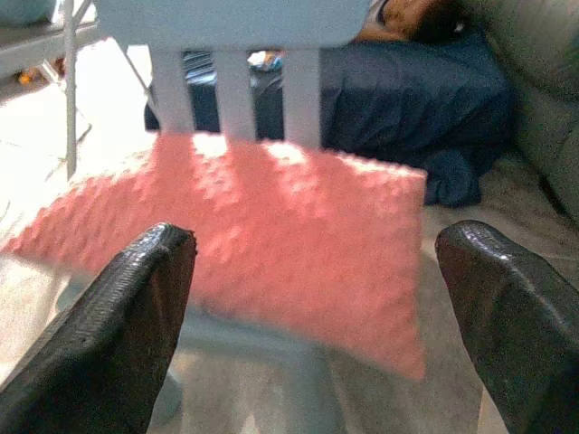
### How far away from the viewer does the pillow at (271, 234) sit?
I'd estimate 337 millimetres.

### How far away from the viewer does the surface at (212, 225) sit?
I'd estimate 349 millimetres.

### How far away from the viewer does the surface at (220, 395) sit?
I'd estimate 601 millimetres.

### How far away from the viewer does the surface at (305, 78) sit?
I'd estimate 450 millimetres.

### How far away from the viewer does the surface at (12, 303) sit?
I'd estimate 763 millimetres.

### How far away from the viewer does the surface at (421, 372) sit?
I'd estimate 304 millimetres.

